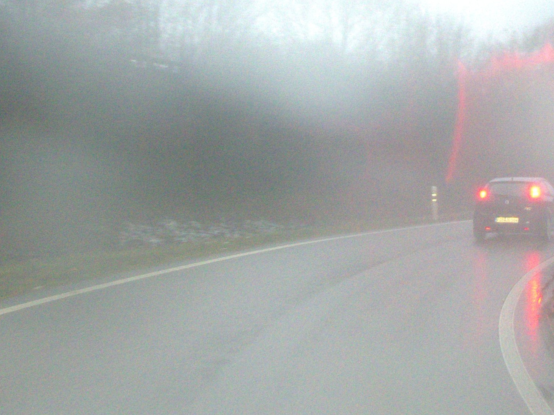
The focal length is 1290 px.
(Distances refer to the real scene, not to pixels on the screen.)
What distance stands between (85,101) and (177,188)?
4.89m

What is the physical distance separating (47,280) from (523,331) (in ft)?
20.4

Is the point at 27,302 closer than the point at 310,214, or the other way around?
the point at 27,302

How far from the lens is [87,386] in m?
8.37

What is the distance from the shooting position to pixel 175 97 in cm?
3540

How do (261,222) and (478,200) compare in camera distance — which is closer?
(478,200)

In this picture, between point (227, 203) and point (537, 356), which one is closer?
point (537, 356)

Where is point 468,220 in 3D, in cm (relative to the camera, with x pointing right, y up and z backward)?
(416, -29, -2822)

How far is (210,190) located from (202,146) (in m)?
1.40

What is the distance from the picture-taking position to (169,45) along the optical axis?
124 ft

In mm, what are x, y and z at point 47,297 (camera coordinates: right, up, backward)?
(-2573, -1006, -14459)

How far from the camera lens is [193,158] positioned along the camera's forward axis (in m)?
36.3

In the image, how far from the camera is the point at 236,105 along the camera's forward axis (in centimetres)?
3945

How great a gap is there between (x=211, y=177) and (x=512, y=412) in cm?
3096

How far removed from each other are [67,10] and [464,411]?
23.2m

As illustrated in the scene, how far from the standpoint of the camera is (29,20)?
31.0 m

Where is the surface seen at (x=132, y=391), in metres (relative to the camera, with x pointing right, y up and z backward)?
(-0.98, -1.23, -8.75)

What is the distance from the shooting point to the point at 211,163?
39087 mm

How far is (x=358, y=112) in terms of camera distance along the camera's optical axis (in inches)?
2031

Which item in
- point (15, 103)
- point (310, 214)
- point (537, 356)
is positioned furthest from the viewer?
point (310, 214)

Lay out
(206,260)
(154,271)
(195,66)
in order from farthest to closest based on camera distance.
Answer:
(195,66) → (206,260) → (154,271)

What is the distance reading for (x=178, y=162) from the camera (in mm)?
35990

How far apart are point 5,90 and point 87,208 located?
13.9 feet
